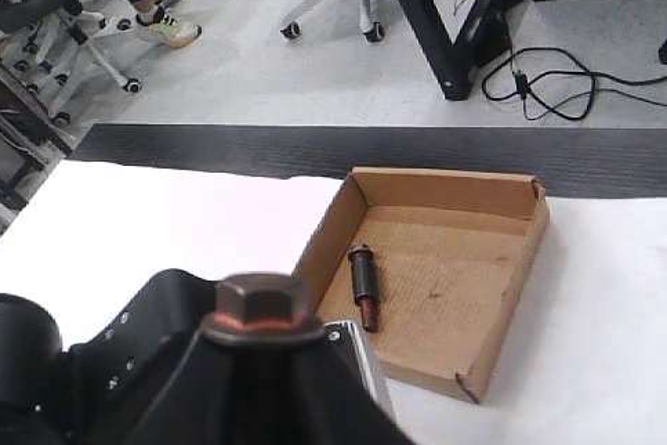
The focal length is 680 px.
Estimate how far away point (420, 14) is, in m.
1.52
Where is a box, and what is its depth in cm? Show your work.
Position in the image: (453, 237)
Edge pixels: (320, 225), (519, 298)
Size in the image = √((519 − 320)² + (298 − 225)²) = 212 px
True size ≈ 16.4 cm
Depth = focal length × true size ÷ size in the image = 680 × 16.4 ÷ 212 = 52.6 cm
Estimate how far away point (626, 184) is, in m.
0.47
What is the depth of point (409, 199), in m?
0.55
